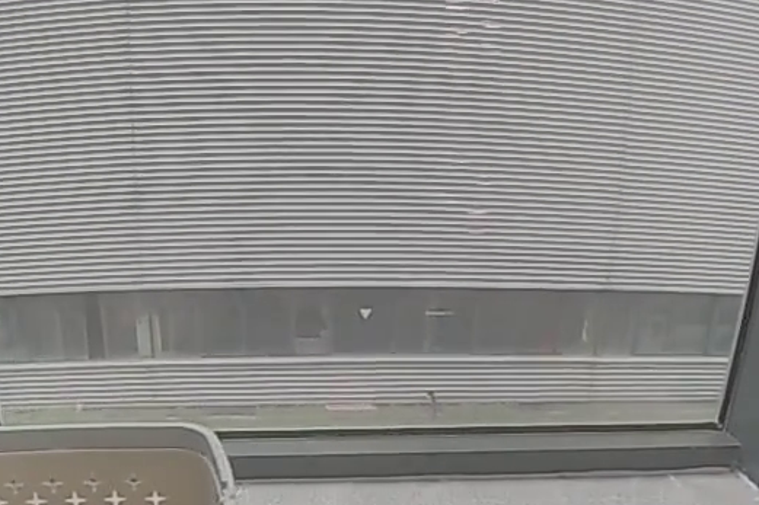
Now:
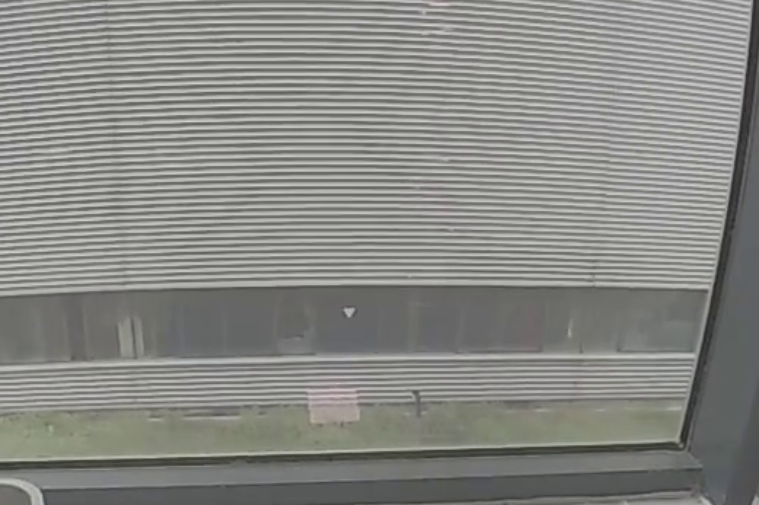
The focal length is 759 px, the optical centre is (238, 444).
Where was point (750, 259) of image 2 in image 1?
out of view
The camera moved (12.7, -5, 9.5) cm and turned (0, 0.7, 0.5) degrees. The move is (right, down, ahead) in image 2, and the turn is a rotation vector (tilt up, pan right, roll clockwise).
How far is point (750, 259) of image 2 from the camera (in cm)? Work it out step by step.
In image 1: out of view, so can't triangulate
Depth by eye: about 106.9 cm
